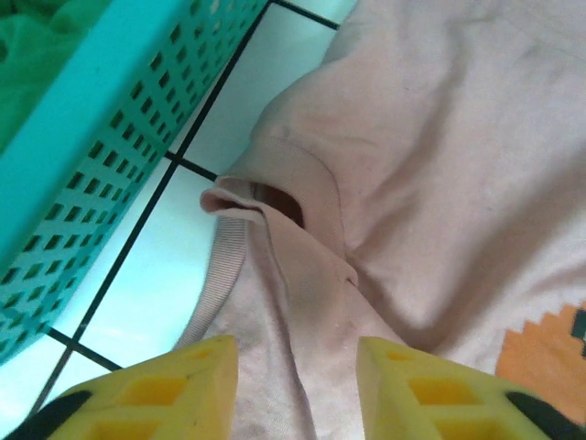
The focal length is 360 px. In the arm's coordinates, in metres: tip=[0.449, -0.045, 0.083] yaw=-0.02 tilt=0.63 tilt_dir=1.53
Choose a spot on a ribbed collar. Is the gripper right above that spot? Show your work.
Ribbed collar: at (229, 247)
Where the gripper would land: (293, 328)
Offset right in the picture: about -0.031 m
Offset up in the picture: about 0.035 m
Picture right, in the arm's axes = (cos(yaw), sin(yaw)) = (cos(-0.02), sin(-0.02)) = (1.000, -0.020)
Picture up, in the arm's axes = (-sin(yaw), cos(yaw)) = (0.020, 1.000)
Move = offset right * picture right + offset up * picture up = -0.031 * (1.000, -0.020) + 0.035 * (0.020, 1.000) = (-0.030, 0.036) m
New position = tip + move = (0.449, -0.045) + (-0.030, 0.036) = (0.419, -0.009) m
Distance to move = sqrt((-0.030)^2 + 0.036^2) = 0.047 m
Lined up (within 0.02 m)? 0.047 >= 0.02, so no
